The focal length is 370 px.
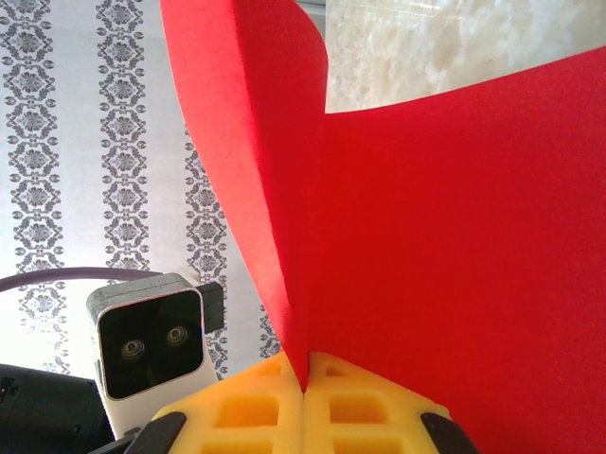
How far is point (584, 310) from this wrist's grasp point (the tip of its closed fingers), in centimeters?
14.6

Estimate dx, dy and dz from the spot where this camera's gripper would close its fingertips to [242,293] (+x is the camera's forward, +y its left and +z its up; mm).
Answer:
(602, 113, -81)

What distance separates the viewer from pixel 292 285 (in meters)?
0.078

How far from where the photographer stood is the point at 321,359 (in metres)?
0.084

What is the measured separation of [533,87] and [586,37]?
0.033 m

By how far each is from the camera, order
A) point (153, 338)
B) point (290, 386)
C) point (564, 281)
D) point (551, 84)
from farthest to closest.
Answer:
point (551, 84)
point (564, 281)
point (153, 338)
point (290, 386)

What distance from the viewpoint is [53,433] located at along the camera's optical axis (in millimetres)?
190

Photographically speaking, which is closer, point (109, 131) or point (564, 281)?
point (564, 281)

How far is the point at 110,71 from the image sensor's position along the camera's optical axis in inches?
23.61

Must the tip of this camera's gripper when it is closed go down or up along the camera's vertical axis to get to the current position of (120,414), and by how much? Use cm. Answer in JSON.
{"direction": "down", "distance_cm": 4.0}

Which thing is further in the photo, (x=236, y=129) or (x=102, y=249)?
(x=102, y=249)

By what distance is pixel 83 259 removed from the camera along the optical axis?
619 mm

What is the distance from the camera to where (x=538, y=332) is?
17.3 centimetres

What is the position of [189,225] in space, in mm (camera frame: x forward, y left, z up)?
(659, 201, 10)

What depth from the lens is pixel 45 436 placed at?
188 mm

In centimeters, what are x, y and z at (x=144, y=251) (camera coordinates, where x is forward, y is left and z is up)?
(64.4, 27.5, -3.5)

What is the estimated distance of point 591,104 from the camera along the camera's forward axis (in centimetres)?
18.2

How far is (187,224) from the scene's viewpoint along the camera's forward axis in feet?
2.160

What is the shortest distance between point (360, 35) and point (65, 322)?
0.639 m

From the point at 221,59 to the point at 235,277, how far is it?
638 millimetres

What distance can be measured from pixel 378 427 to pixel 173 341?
0.400 feet

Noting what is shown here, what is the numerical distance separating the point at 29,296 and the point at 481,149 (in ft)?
2.252

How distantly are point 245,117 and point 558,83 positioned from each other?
19.8 cm

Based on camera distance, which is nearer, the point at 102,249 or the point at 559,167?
the point at 559,167

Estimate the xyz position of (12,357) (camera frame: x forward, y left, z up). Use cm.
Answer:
(60.2, 47.4, -20.7)

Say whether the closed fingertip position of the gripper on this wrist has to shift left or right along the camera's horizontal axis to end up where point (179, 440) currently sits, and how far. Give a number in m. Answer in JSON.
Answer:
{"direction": "left", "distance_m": 0.020}

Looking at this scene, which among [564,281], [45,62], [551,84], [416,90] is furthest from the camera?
[45,62]
